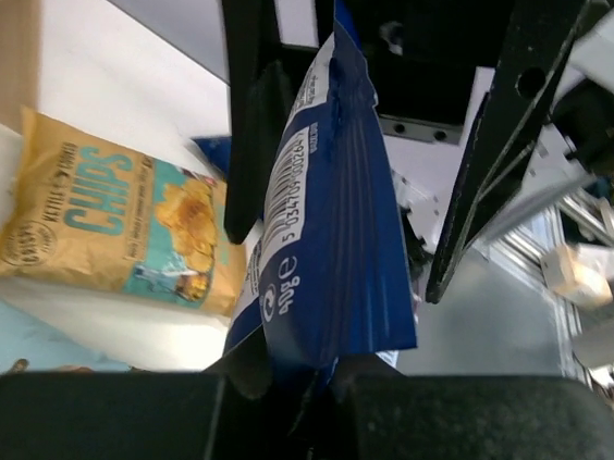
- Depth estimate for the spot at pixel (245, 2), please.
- Approximately 16.3 cm.
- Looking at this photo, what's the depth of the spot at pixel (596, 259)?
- Approximately 98.6 cm.
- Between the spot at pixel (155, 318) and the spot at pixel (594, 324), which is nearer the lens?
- The spot at pixel (155, 318).
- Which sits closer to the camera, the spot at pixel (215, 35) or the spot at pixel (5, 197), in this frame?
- The spot at pixel (5, 197).
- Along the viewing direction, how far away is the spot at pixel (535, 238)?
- Approximately 103.3 cm.
